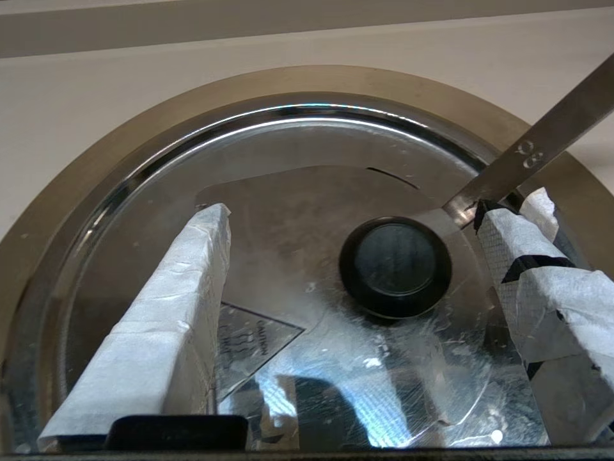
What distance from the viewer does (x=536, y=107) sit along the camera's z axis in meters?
0.229

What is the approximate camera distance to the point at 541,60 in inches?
9.79

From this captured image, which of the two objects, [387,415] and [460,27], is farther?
[460,27]

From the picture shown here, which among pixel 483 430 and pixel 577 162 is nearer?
pixel 483 430

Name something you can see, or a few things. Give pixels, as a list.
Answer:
- ladle handle (584, 109)

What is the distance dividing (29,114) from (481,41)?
0.907ft

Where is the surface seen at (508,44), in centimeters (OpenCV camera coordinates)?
(12.9, -11.9, 25.7)

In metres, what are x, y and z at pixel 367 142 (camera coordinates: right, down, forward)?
(0.032, -0.046, 0.214)

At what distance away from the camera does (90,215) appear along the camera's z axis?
0.194 meters

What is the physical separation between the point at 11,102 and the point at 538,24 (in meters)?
0.333

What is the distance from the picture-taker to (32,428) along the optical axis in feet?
0.486

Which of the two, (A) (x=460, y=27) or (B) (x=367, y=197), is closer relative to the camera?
(B) (x=367, y=197)

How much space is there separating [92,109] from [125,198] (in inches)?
3.09

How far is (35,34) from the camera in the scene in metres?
0.256

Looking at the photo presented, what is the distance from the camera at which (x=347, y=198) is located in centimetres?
19.2

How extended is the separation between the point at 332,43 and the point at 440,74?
0.232 ft

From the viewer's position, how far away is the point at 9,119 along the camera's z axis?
9.40 inches

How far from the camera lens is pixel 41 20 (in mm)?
250
